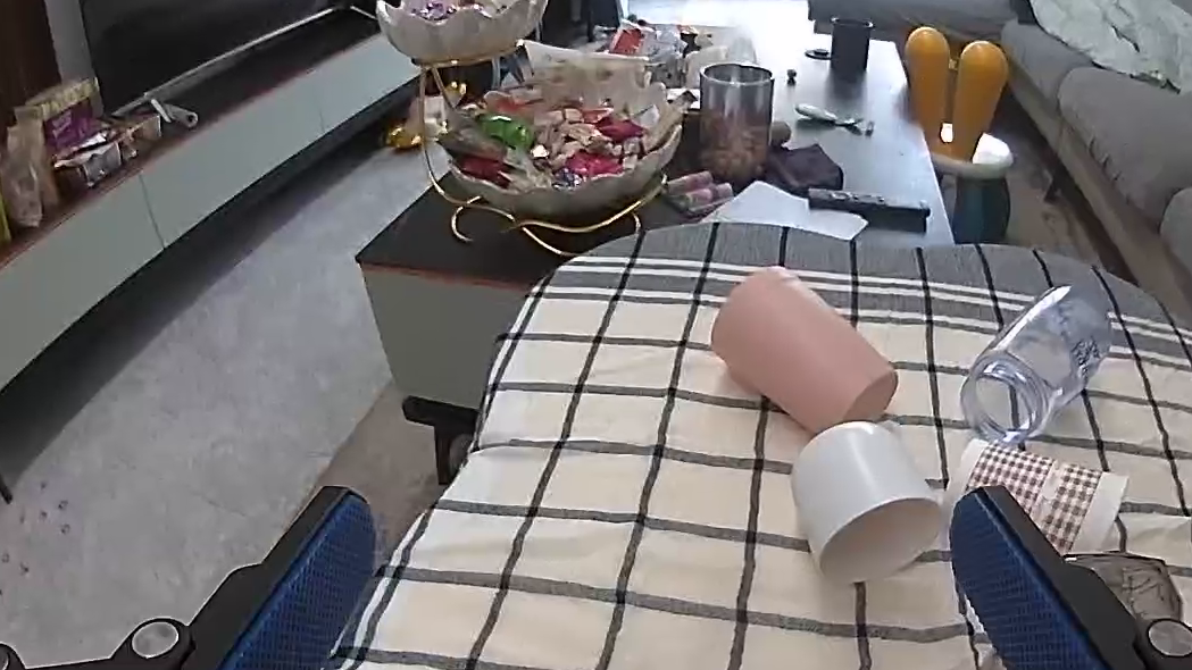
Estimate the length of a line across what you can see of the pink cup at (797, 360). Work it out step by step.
Real span ~ 6.6 cm
Opposite edges: (766, 396), (839, 315)
Span in pixels = sqrt((839 - 766)**2 + (396 - 315)**2) = 109 px
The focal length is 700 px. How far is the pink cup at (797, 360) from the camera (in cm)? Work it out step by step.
Distance from the camera = focal length * real span / span in pixels = 700 * 6.6 / 109 = 42.4 cm
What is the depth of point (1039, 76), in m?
1.769
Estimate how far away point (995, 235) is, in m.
1.559
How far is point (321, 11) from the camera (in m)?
2.041
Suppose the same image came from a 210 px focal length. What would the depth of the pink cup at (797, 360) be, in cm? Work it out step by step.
Distance from the camera = focal length * real span / span in pixels = 210 * 6.6 / 109 = 12.7 cm
